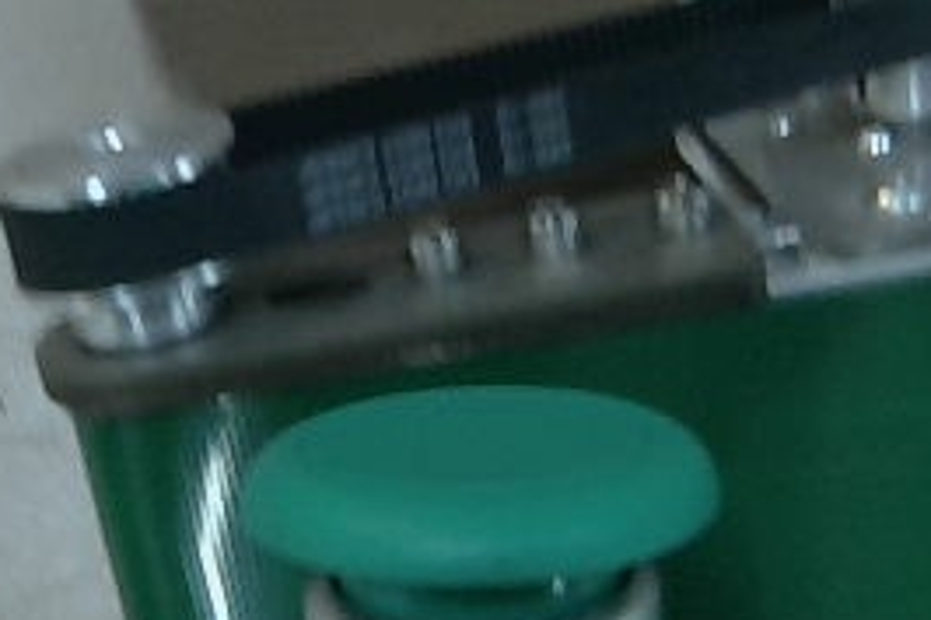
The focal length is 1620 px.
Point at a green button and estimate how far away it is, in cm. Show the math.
Location: (491, 509)
Endpoints: (246, 509), (715, 509)
Span in pixels = 715 - 246 = 469 px
Actual span ≈ 4.2 cm
Distance = focal length × actual span / span in pixels = 1620 × 4.2 / 469 = 14.5 cm
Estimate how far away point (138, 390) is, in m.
0.179
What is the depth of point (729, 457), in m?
0.185
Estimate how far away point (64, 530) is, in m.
0.265
